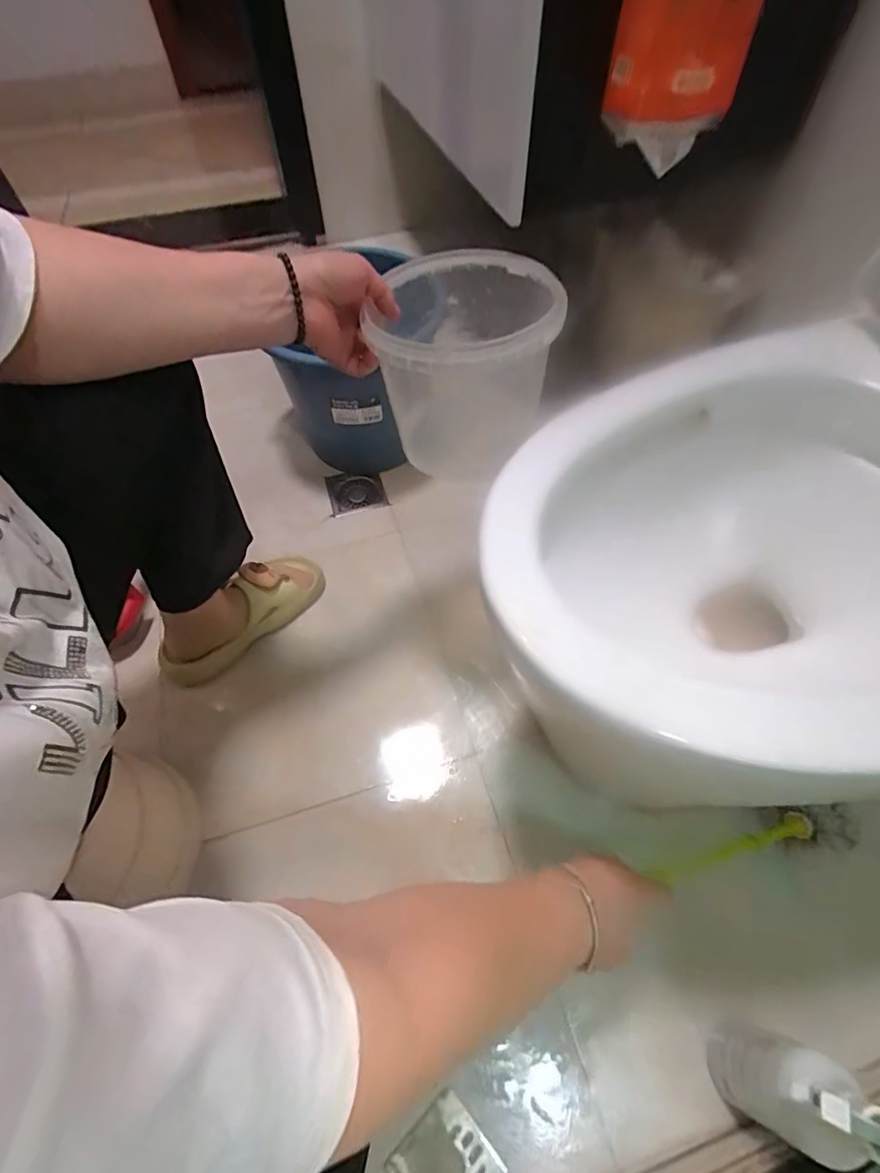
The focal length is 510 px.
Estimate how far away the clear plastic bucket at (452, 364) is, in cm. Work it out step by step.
Edges: (464, 249), (464, 480)
True size: about 22.8 cm
Size in the image = 480 - 249 = 231 px
Depth = focal length * true size / size in the image = 510 * 22.8 / 231 = 50.3 cm
